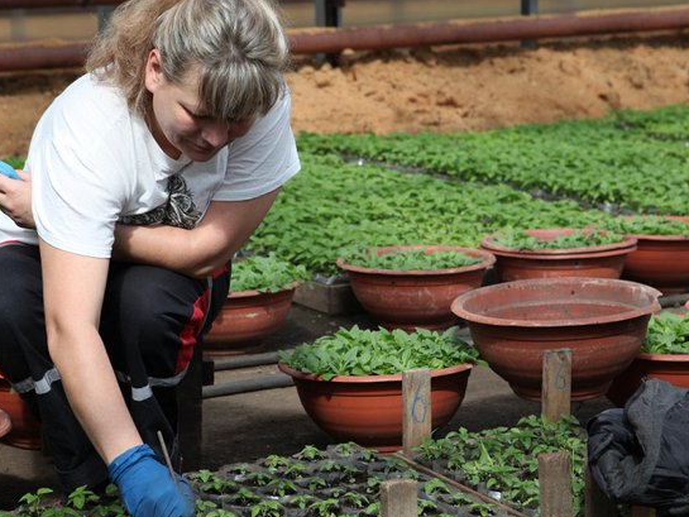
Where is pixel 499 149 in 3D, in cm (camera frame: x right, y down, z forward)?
(115, -80, 997)

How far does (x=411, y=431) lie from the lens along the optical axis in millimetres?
4006

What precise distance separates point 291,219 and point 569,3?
7644mm

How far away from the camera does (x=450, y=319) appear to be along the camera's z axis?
18.7ft

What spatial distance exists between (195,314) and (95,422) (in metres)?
0.56

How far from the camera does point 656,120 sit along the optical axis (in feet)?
38.9

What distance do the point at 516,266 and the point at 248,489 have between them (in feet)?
8.15

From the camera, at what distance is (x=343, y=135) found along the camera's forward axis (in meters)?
11.2

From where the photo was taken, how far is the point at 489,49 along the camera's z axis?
1335 centimetres

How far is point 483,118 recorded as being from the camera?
504 inches

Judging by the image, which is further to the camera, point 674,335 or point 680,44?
point 680,44

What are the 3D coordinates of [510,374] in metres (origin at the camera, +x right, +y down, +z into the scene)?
(0.53, 0.37, 4.28)

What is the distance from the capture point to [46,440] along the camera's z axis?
388 centimetres

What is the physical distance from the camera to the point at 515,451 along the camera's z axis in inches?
152

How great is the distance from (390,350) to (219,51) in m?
1.66

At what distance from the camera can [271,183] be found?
358 centimetres

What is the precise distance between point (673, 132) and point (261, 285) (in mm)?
6434

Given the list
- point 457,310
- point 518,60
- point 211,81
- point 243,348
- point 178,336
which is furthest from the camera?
point 518,60

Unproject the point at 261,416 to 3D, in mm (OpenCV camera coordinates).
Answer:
(-299, 566, 4841)

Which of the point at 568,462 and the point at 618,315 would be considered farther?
the point at 618,315

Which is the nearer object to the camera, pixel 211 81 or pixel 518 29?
pixel 211 81

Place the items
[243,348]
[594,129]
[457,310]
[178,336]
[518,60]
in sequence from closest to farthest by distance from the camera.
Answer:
[178,336]
[457,310]
[243,348]
[594,129]
[518,60]

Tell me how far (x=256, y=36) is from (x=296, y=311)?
335 cm
